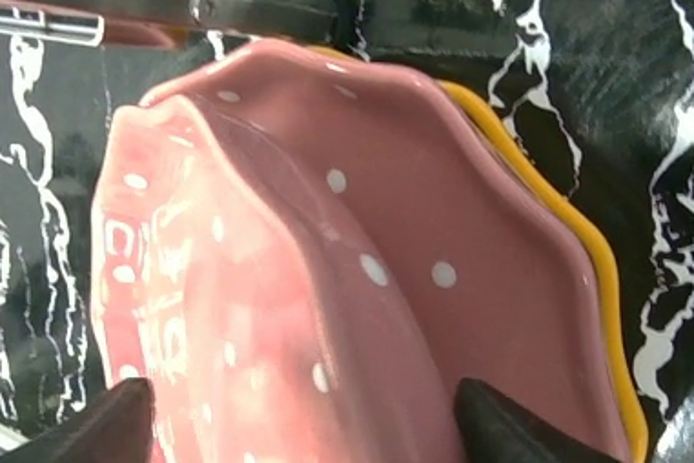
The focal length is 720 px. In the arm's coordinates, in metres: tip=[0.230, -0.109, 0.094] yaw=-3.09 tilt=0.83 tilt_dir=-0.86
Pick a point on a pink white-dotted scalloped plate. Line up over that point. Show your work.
Pink white-dotted scalloped plate: pixel (498, 281)
Where the gripper would land: (301, 396)
Gap right in the picture ≈ 0.024 m
Gap up in the picture ≈ 0.018 m
Picture right, in the arm's axes = (cos(yaw), sin(yaw)) = (cos(-3.09), sin(-3.09)) = (-0.999, -0.052)
Picture up, in the arm's axes = (-sin(yaw), cos(yaw)) = (0.052, -0.999)
Move = gap right × picture right + gap up × picture up = 0.024 × (-0.999, -0.052) + 0.018 × (0.052, -0.999) = (-0.023, -0.019) m
Target = tip + move = (0.230, -0.109) + (-0.023, -0.019) = (0.207, -0.128) m
Length of the move = √((-0.023)² + (-0.019)²) = 0.030 m
Lined up to begin with (within 0.02 m)? 0.030 ≥ 0.02, so no
